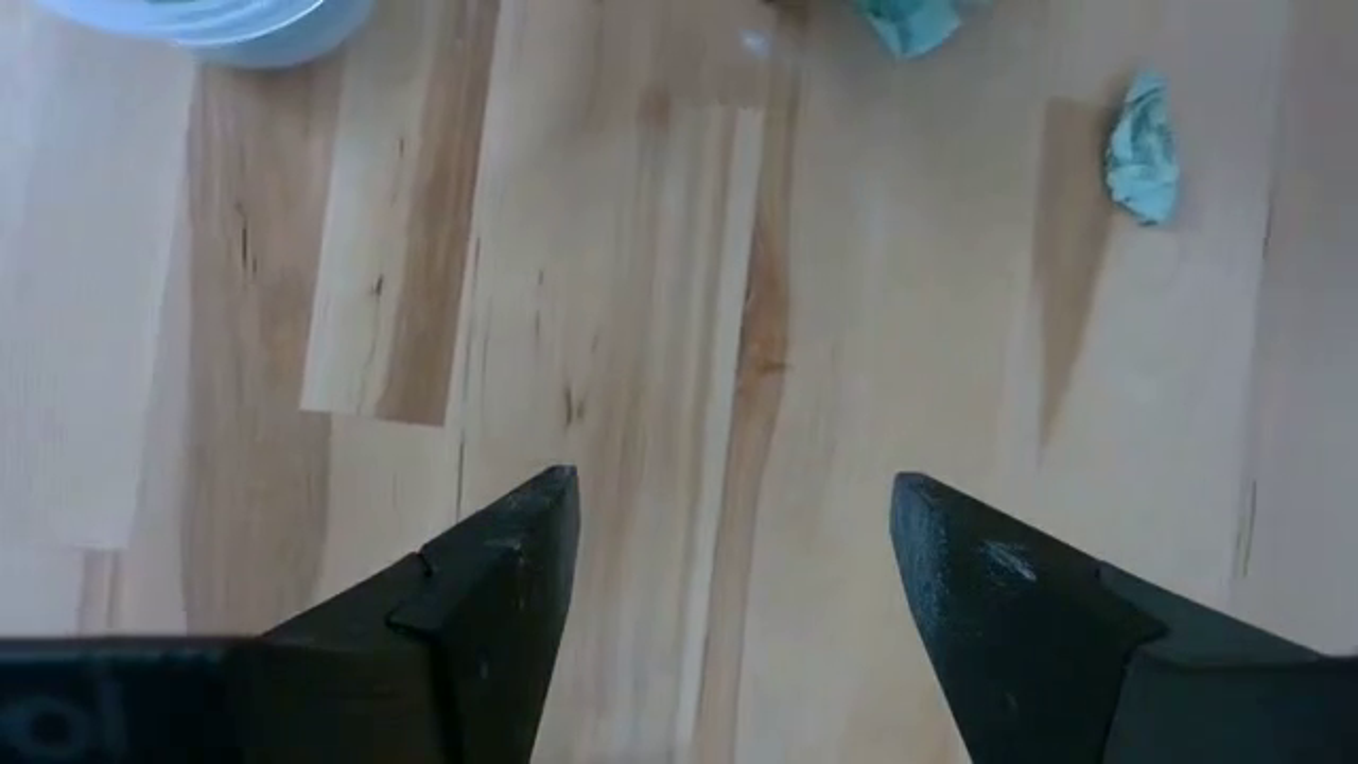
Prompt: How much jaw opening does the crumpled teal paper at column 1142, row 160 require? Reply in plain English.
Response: Approximately 22 millimeters.

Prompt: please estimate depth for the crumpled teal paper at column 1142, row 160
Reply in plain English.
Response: The depth is 224 millimeters.

